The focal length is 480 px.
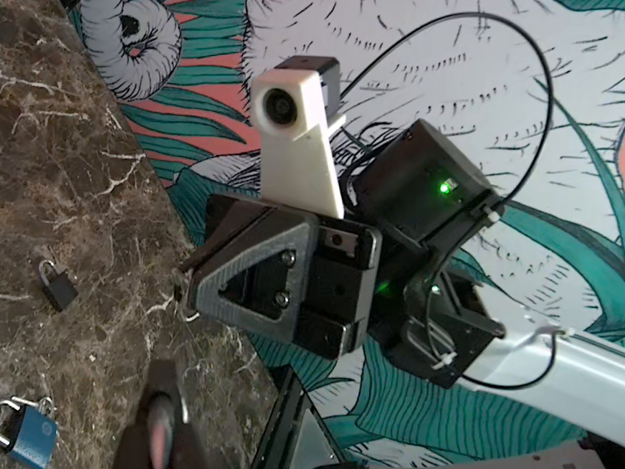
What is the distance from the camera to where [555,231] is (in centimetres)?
76.5

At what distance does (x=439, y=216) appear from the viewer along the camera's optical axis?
0.338 metres

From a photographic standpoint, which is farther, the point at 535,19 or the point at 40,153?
the point at 535,19

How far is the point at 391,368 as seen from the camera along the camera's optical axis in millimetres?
859

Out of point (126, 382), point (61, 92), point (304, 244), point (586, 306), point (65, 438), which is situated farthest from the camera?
point (586, 306)

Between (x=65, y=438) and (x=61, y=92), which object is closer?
(x=65, y=438)

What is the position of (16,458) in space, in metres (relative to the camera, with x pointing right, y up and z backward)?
(-0.228, -0.167, -0.347)

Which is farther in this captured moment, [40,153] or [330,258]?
[40,153]

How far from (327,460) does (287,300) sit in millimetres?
656

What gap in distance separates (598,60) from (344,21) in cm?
29.7

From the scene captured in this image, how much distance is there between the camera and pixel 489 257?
0.787 metres

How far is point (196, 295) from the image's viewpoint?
0.217m

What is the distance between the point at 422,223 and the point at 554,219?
0.478 metres

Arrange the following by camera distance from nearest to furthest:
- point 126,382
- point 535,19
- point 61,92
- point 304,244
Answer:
point 304,244
point 126,382
point 61,92
point 535,19

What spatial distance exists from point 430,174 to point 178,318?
16.40 inches

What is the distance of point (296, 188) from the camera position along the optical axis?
0.295 meters

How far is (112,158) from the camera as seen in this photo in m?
0.647

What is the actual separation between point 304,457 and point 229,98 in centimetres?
52.5

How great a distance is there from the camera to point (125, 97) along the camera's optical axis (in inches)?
31.49

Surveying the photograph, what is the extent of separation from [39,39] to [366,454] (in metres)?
0.812

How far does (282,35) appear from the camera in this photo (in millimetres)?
739

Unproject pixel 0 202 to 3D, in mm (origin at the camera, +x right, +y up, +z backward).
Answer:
(-314, 27, -427)

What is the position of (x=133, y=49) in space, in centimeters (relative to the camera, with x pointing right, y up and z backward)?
(-30.7, 30.4, -77.6)
